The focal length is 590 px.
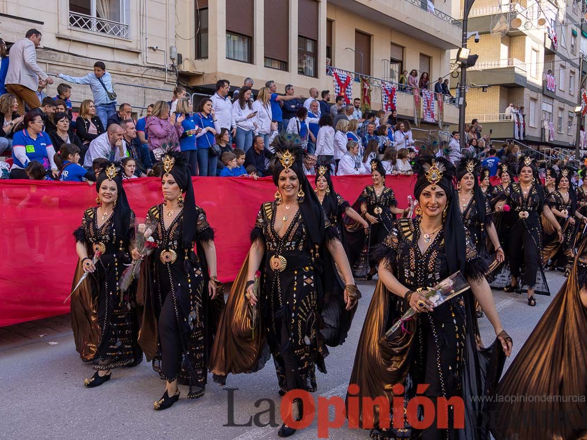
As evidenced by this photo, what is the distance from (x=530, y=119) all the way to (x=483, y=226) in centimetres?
3488

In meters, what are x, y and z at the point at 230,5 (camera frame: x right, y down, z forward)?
(-1.70, -5.77, 15.90)

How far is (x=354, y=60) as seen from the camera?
22415 mm

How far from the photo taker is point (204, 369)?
5.00m

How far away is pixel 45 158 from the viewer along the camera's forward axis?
27.7 ft

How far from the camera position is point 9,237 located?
6348mm

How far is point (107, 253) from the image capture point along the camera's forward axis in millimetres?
5452

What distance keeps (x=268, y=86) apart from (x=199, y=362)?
29.7ft

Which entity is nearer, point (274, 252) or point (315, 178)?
point (274, 252)

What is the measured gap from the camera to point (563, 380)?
3358mm

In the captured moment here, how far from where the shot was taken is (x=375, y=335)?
4064mm

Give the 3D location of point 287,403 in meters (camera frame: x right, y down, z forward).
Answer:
(-0.05, 1.42, 4.55)

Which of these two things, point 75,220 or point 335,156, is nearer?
point 75,220

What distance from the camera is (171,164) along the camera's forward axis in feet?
16.1

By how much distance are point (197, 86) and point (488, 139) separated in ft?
41.1

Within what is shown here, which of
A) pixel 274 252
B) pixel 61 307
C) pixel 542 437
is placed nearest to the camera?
pixel 542 437

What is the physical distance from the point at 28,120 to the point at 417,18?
65.4 ft

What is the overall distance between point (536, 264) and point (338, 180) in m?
3.67

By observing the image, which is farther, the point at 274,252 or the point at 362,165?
the point at 362,165

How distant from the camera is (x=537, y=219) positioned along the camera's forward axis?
348 inches

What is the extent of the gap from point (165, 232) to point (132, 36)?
10.5 metres

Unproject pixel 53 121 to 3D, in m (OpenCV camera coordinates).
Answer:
(-3.76, -1.55, 9.19)

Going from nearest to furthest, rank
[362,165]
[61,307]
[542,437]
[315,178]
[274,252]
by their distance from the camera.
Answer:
[542,437]
[274,252]
[61,307]
[315,178]
[362,165]
